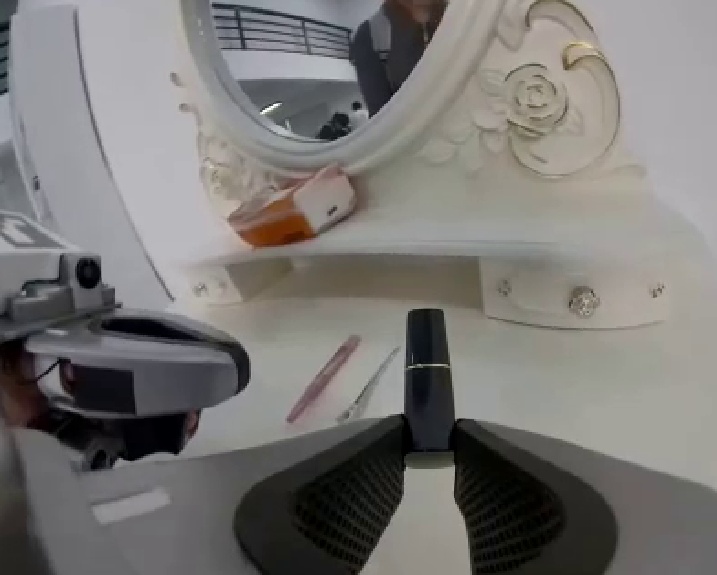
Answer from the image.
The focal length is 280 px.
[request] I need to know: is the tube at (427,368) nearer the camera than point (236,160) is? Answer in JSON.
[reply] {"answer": true}
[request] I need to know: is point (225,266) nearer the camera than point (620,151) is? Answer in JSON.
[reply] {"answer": false}
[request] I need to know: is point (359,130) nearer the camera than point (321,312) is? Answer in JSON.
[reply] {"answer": true}
